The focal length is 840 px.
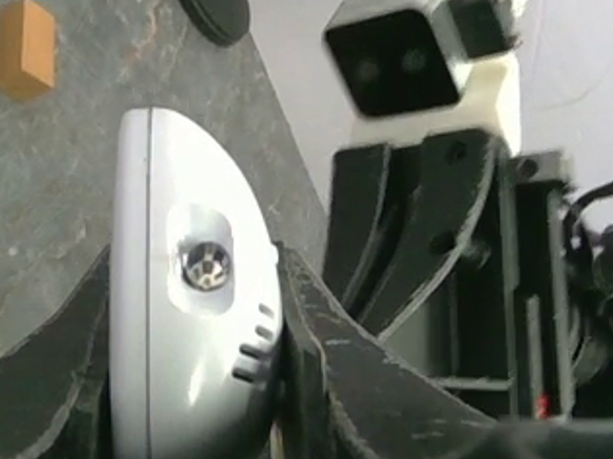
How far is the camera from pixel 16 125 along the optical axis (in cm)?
44.3

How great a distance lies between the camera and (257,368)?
101 millimetres

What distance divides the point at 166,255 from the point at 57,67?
16.96 inches

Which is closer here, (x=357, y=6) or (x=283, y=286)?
(x=283, y=286)

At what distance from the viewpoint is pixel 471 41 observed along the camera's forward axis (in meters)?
0.29

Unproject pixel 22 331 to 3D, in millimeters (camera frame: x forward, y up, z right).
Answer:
(407, -50, -141)

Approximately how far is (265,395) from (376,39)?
8.10 inches

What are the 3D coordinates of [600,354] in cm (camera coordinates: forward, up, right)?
(33.9, -4.7, 11.1)

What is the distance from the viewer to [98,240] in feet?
1.58

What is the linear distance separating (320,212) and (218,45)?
7.51 inches

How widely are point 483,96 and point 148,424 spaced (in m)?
0.22

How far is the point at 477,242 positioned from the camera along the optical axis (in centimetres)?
25.7

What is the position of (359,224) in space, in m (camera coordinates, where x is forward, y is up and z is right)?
(0.265, 0.002, 0.016)

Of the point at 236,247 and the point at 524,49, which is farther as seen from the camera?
the point at 524,49

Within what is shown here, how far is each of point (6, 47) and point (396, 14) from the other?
0.25m

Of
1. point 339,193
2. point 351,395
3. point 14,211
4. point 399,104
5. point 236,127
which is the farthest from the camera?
point 236,127

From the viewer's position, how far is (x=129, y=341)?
0.315 ft

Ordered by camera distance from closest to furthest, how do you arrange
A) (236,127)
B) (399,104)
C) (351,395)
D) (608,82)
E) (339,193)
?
(351,395), (339,193), (399,104), (236,127), (608,82)

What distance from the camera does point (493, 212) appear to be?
260 millimetres

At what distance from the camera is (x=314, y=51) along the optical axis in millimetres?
815

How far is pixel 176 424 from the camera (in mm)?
95

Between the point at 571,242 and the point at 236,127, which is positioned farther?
the point at 236,127

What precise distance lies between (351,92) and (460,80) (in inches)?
1.54
